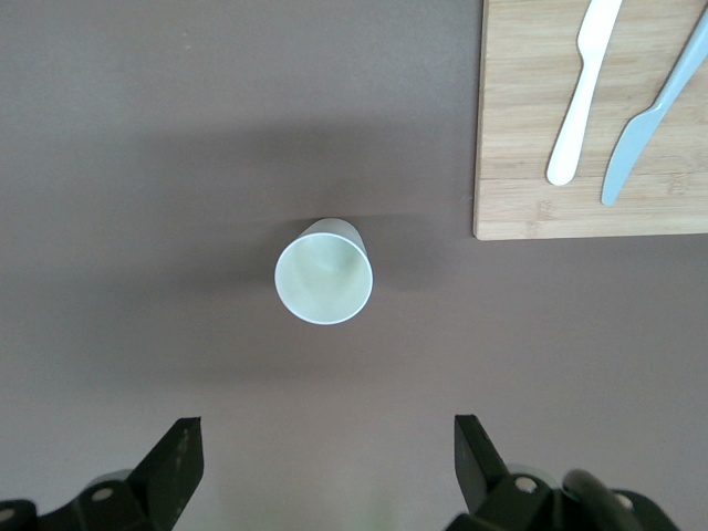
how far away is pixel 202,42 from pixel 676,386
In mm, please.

Going straight from pixel 676,386 to pixel 202,42 covers 568 mm.

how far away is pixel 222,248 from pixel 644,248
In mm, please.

Going straight from pixel 644,248 to pixel 222,248 covers 397 mm.

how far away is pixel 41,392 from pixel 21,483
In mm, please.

Going straight from pixel 21,483 to pixel 41,392 covers 154 mm.

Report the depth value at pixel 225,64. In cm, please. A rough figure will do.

The range from the camera to pixel 225,64 is 35 cm.

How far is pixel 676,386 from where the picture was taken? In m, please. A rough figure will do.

The camera is separated from pixel 676,386 by 0.45 m.

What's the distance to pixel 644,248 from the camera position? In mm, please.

The distance between the lens and pixel 644,248 is 396 mm.

